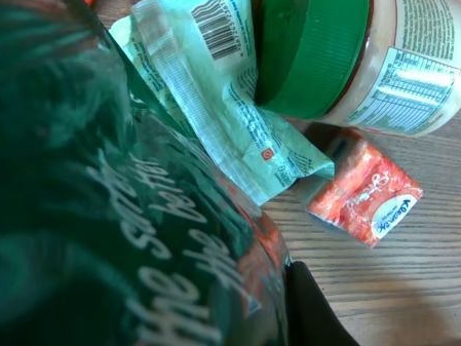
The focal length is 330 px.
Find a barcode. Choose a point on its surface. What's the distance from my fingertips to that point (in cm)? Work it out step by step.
Where the fingertips would meet: at (270, 279), depth ≈ 9.5 cm
Barcode: at (209, 12), depth ≈ 12.9 cm
Forward = object depth − fingertip depth = 12.9 − 9.5 = 3.4 cm
Right of the fingertips ≈ -2.4 cm
Down from the fingertips ≈ -9.2 cm
Total distance = √(forward² + right² + down²) = √(3.4² + (-2.4)² + (-9.2)²) = 10.1 cm
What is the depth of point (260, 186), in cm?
16.1
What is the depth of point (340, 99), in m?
0.127
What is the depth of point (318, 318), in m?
0.062
